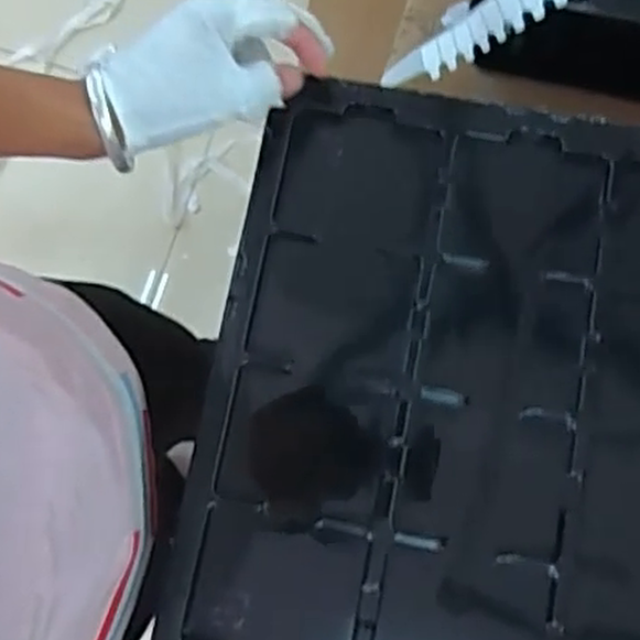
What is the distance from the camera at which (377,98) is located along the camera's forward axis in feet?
1.694

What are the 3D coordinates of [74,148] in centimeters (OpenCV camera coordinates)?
(-13.4, -9.6, 45.3)

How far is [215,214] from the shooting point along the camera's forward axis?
1.433 meters

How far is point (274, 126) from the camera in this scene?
1.689ft

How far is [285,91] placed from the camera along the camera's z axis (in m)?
0.485

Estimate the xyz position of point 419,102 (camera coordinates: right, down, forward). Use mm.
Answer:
(64, -139, 511)

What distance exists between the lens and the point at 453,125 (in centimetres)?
50.3

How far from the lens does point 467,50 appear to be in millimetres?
584

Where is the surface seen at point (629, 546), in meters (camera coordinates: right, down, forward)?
(0.182, 0.131, 0.484)

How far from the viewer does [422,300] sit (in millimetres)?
491

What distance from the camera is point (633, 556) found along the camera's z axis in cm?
48.3

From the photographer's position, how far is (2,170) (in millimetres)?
1468
